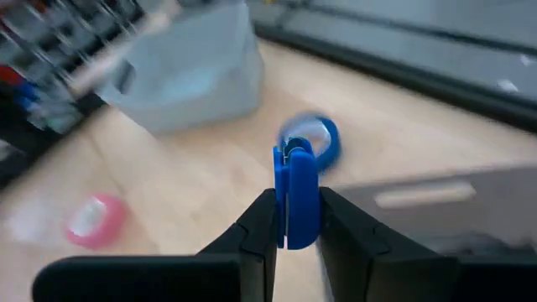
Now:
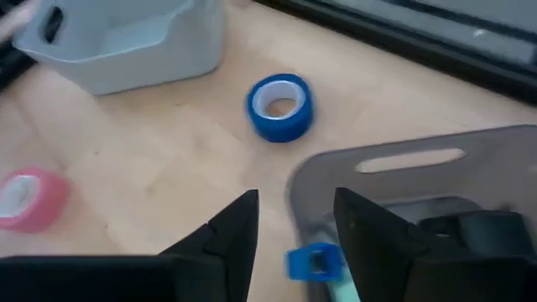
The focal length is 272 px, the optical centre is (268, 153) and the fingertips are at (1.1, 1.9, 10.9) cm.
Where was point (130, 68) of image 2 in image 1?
[183, 111]
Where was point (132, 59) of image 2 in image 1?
[186, 105]
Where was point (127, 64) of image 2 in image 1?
[182, 108]
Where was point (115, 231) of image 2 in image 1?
[164, 251]
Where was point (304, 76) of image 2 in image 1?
[332, 116]
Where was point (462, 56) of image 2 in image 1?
[483, 97]
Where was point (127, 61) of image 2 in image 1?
[181, 106]
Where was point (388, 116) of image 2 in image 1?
[412, 153]
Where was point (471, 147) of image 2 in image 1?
[481, 184]
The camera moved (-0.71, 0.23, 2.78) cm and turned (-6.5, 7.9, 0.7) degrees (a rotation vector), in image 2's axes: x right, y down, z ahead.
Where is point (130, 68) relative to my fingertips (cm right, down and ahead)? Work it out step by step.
In image 1: (183, 111)
Lens distortion: small
With the camera's turn undone = (183, 111) rotated by (6.5, -7.9, -0.7) degrees = (136, 77)
Disparity in y = 77 - 68 = 9 px, too small to triangulate
Depth ≈ 28.2 cm
Right of the camera ≈ -14.5 cm
Down from the camera ≈ -8.9 cm
From the fingertips = (right, down, depth) - fingertips = (-14.5, -8.9, 28.2) - (1.1, 1.9, 10.9) = (-15.6, -10.8, 17.3) cm
Would closing now pinch that exact spot? no
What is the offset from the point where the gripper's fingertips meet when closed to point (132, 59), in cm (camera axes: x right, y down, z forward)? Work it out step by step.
In image 1: (186, 105)
Lens distortion: small
With the camera's turn undone = (186, 105) rotated by (6.5, -7.9, -0.7) degrees = (139, 70)
Disparity in y = 70 - 59 = 11 px
Pixels from centre = 70 - 153 = -83 px
Depth = (focal length · move down - pixels from centre · move ahead) / disparity = (272 · 0.23 - (-83) · 2.78) / 11 = (62.56 - (-230.74)) / 11 = 293.3 / 11 = 26.7 cm
Right of the camera ≈ -13.5 cm
Down from the camera ≈ -9.3 cm
From the fingertips = (right, down, depth) - fingertips = (-13.5, -9.3, 26.7) - (1.1, 1.9, 10.9) = (-14.6, -11.2, 15.8) cm
Would closing now pinch that exact spot? no
